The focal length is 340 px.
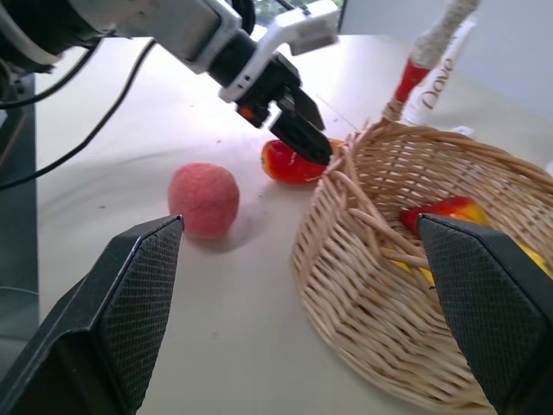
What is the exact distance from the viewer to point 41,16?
8.42 inches

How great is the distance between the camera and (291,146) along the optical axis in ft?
1.01

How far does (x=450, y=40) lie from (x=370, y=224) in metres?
0.14

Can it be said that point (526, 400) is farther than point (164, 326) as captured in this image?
No

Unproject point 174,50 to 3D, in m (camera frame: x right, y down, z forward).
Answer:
(-0.076, -0.116, 0.250)

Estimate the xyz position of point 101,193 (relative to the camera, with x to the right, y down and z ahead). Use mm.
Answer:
(-161, -13, 312)

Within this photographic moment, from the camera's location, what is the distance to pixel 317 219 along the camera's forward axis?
22.8 cm

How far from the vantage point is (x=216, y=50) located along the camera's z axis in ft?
0.83

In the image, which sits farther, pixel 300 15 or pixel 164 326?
pixel 300 15

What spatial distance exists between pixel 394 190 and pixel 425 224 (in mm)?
237

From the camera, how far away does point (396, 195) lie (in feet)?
1.08

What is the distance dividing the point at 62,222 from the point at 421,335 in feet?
0.92

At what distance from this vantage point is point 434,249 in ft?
0.30

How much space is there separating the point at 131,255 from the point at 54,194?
29.2 cm

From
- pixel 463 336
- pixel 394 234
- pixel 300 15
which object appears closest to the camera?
pixel 463 336

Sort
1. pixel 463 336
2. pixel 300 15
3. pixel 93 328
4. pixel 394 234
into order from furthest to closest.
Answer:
pixel 300 15
pixel 394 234
pixel 463 336
pixel 93 328

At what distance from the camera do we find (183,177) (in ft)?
0.87

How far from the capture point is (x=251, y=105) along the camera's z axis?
0.952 feet

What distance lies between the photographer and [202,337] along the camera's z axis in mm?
227

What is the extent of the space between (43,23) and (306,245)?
0.745 feet

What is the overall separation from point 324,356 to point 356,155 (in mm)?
144

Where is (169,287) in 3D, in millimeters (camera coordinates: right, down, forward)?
(-28, 21, 88)

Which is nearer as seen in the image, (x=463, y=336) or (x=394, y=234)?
(x=463, y=336)
